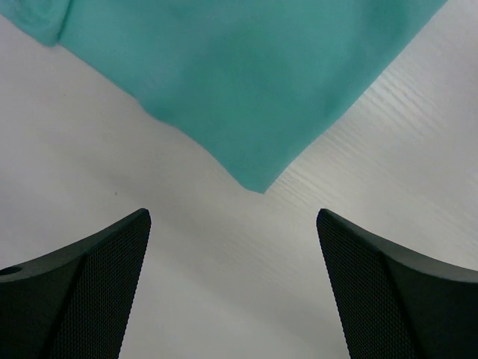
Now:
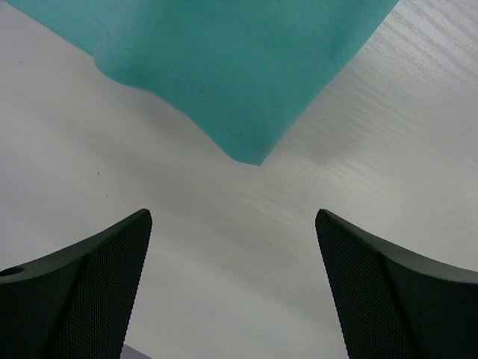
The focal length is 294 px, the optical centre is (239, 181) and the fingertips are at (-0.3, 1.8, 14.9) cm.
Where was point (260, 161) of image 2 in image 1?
[264, 190]
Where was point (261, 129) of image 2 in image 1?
[267, 163]
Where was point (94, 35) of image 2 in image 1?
[140, 82]
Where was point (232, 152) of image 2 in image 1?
[243, 180]
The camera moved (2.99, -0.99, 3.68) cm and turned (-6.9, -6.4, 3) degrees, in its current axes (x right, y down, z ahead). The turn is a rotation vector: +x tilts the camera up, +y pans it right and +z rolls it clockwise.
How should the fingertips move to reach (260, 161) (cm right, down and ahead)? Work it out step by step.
Same point in image 1: (264, 190)
Lens distortion: small
With the camera's turn undone = (264, 190) rotated by (6.9, 6.4, -3) degrees = (297, 152)
Disparity in x = 297 − 260 = 37 px
Pixels from centre = 297 − 239 = 58 px
Depth = (focal length × move right − pixels from centre × move ahead) / disparity = (294 × 2.99 − 58 × 3.68) / 37 = (879.06 − 213.44) / 37 = 665.62 / 37 = 18.0 cm
Right of the camera = (x − centre x) × depth / focal length = (260 − 239) × 18.0 / 294 = 1.3 cm
Down from the camera = (y − centre y) × depth / focal length = (161 − 181) × 18.0 / 294 = -1.2 cm
From the fingertips = (right, down, depth) − fingertips = (1.3, -1.2, 18.0) − (-0.3, 1.8, 14.9) = (1.6, -3.0, 3.1) cm
Is that point where the fingertips would close? no
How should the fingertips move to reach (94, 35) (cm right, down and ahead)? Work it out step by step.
Same point in image 1: (140, 82)
Lens distortion: small
With the camera's turn undone = (140, 82) rotated by (6.9, 6.4, -3) degrees = (166, 49)
Disparity in x = 166 − 94 = 72 px
Pixels from centre = 166 − 239 = -73 px
Depth = (focal length × move right − pixels from centre × move ahead) / disparity = (294 × 2.99 − (-73) × 3.68) / 72 = (879.06 − (-268.64)) / 72 = 1147.7 / 72 = 15.9 cm
Right of the camera = (x − centre x) × depth / focal length = (94 − 239) × 15.9 / 294 = -7.8 cm
Down from the camera = (y − centre y) × depth / focal length = (35 − 181) × 15.9 / 294 = -7.9 cm
From the fingertips = (right, down, depth) − fingertips = (-7.8, -7.9, 15.9) − (-0.3, 1.8, 14.9) = (-7.5, -9.7, 1.0) cm
Is that point where the fingertips would close? no
